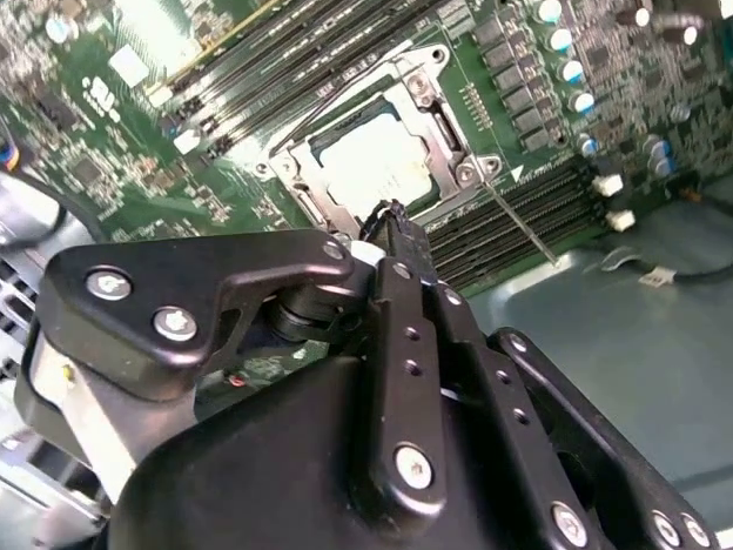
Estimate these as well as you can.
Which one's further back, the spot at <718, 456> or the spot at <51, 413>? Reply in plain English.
Of the pair the spot at <718, 456> and the spot at <51, 413>, the one farther out is the spot at <718, 456>.

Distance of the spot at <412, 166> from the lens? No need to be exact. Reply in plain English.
From the viewpoint of this photo, the spot at <412, 166> is 21 cm away.

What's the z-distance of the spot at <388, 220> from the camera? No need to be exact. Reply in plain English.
Relative to the camera, the spot at <388, 220> sits at a depth of 16 cm.

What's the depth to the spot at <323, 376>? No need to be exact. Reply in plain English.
The camera's distance to the spot at <323, 376> comes out to 8 cm.

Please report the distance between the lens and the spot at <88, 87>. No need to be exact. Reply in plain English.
The spot at <88, 87> sits 20 cm from the camera.

